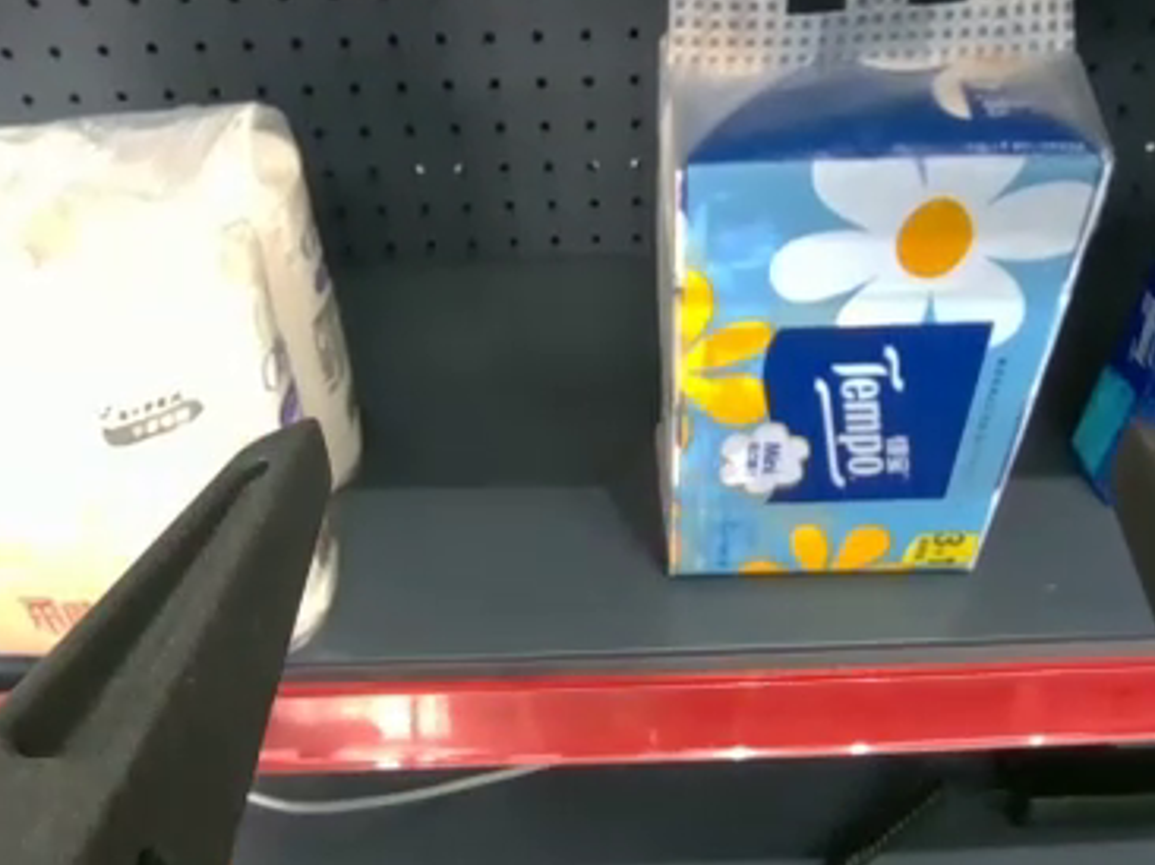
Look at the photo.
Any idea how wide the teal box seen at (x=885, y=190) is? 13.6 cm.
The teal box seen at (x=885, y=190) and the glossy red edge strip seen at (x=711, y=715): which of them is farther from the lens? The glossy red edge strip.
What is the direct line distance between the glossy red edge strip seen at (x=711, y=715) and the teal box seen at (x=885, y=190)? 22.2 cm.
